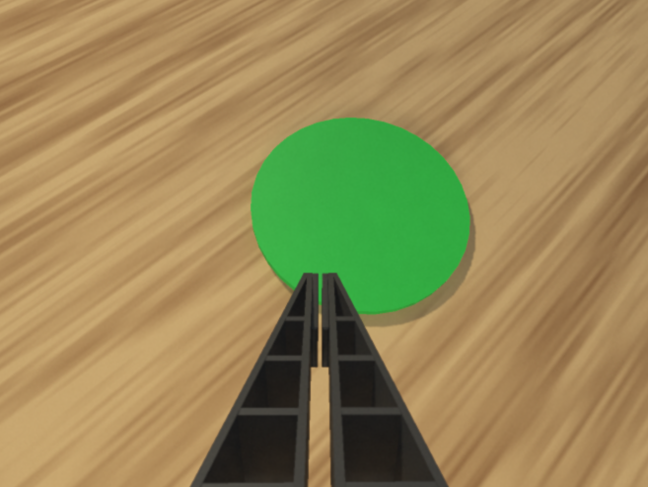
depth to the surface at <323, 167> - 19.0 cm
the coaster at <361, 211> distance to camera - 18.2 cm
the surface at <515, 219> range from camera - 19.1 cm
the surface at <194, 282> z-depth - 16.8 cm
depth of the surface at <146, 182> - 18.4 cm
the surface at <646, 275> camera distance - 18.4 cm
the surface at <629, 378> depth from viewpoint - 16.5 cm
